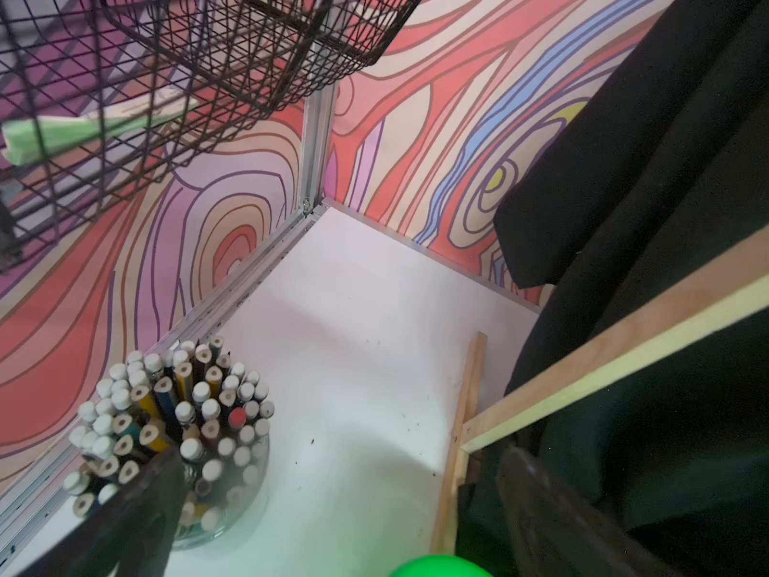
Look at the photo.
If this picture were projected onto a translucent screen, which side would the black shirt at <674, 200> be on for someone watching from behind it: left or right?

left

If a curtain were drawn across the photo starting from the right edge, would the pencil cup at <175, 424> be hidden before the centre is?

no

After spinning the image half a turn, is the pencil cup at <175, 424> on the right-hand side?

yes

